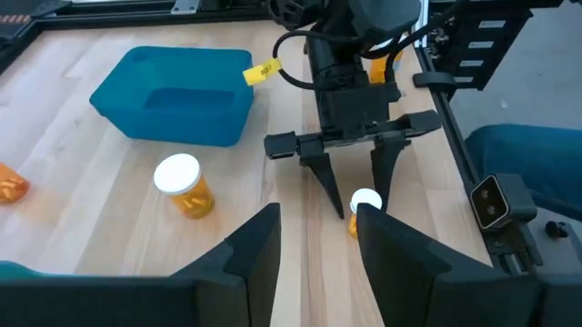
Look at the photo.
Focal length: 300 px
Measure the width of the white round cap at pixel column 176, row 175 from the image. Report lengths in centimetres.
4.5cm
which one is more distant the white round cap at pixel column 176, row 175 or the teal bin at pixel column 173, row 95
the teal bin
